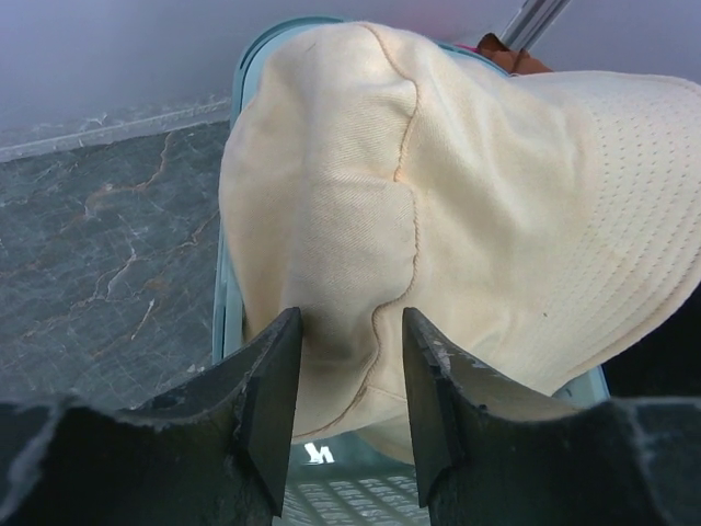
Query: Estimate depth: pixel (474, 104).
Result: Roughly 5.8 inches from the viewpoint.
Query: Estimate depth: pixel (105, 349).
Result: Roughly 12.2 inches from the viewpoint.
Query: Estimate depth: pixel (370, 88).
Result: Roughly 5.0 inches from the viewpoint.
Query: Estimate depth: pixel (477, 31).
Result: Roughly 19.9 inches from the viewpoint.
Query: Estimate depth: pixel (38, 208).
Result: Roughly 12.9 inches from the viewpoint.
